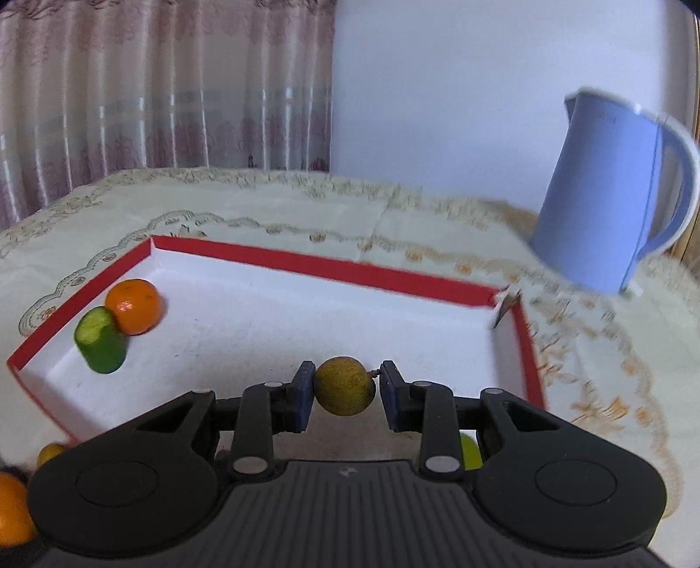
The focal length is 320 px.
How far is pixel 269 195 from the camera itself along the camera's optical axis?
45.5cm

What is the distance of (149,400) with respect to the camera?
16.3 centimetres

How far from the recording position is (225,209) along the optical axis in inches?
16.15

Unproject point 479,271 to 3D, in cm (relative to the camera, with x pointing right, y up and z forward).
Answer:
(13.5, 2.0, 31.6)

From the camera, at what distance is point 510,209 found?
1.608 feet

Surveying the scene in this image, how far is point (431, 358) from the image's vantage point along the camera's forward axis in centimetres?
21.0

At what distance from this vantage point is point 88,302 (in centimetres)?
20.1

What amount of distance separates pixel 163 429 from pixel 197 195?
1.517 feet

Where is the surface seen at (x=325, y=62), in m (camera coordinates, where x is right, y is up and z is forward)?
(-0.081, 0.876, 1.034)

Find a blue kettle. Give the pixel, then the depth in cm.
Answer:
(613, 192), 25.8 cm

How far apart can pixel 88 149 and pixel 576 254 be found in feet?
3.59

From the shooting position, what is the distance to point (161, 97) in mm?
723

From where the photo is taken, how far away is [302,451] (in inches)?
5.99

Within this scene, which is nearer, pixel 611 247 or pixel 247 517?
pixel 247 517

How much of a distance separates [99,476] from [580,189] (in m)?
0.42

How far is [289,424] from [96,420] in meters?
0.15

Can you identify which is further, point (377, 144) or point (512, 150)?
point (377, 144)

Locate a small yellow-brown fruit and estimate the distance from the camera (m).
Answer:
(344,385), 0.125 m

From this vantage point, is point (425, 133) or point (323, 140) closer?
point (425, 133)
